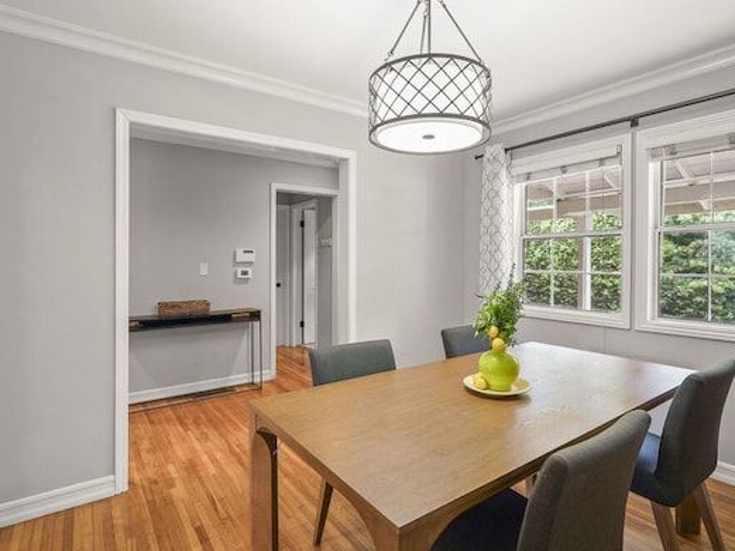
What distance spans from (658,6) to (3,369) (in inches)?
141

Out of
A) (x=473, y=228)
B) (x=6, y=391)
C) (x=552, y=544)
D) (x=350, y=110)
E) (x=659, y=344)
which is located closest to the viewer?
(x=552, y=544)

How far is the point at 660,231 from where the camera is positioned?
272cm

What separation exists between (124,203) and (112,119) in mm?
460

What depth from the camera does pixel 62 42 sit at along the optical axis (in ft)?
7.49

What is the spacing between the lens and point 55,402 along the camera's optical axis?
2.31 m

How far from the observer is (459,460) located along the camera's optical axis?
1.16 m

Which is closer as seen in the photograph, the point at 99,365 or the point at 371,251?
the point at 99,365

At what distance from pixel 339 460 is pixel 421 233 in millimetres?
2733

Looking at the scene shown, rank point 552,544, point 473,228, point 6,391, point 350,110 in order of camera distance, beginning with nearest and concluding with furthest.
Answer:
1. point 552,544
2. point 6,391
3. point 350,110
4. point 473,228

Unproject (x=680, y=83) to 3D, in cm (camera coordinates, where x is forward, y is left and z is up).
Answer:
(256, -195, 119)

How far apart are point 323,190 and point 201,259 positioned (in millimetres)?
1506

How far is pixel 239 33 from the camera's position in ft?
7.49

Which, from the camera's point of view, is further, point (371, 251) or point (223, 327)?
point (223, 327)

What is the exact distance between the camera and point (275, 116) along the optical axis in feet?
9.66

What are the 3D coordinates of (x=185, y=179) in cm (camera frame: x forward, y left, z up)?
(414, 171, 91)

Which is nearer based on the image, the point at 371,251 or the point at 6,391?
the point at 6,391

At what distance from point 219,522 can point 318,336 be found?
3.71 metres

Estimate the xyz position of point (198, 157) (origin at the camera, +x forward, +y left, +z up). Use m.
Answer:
(4.19, 1.61, 1.14)

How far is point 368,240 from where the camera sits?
3.40 metres

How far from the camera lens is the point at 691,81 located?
2.51 metres

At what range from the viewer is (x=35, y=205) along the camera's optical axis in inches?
88.2

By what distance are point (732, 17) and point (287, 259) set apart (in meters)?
5.30
